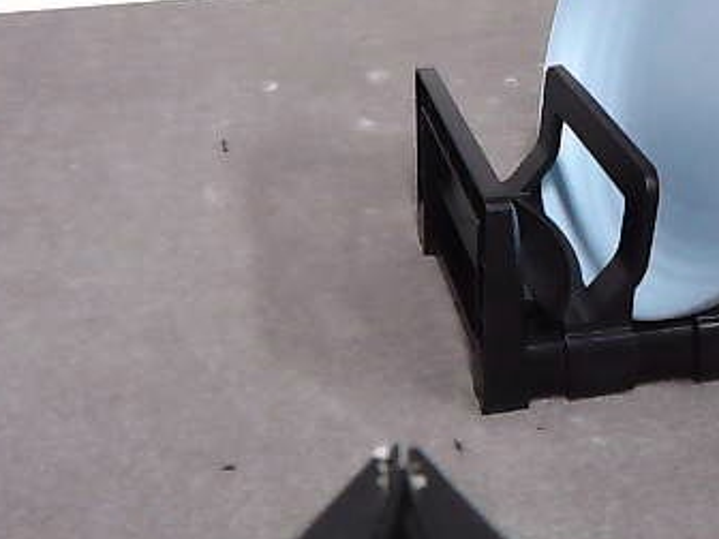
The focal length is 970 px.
Input: Which is further off, pixel (304, 71) or pixel (480, 507)?
Output: Pixel (304, 71) is farther.
Input: Please compute the straight-line distance between pixel (225, 379) and pixel (50, 88). Measure in inches. Round it.
Output: My estimate is 13 inches.
Input: Find the distance between pixel (18, 471) and the camera. Measure in inches. Round it.
Output: I'd say 12 inches.
Input: For pixel (645, 174) and pixel (50, 88), whose distance to the camera is larger?
Output: It's pixel (50, 88).
Input: Under 6 inches from the camera, pixel (672, 285)? Return a boolean.
Output: False
Input: what is distance of pixel (225, 379) to the camera
Measure in inches. Round it.
Output: 13 inches or so.
Input: How far is pixel (304, 71) from pixel (18, 471) in inches? Round it.
Output: It comes to 14 inches.
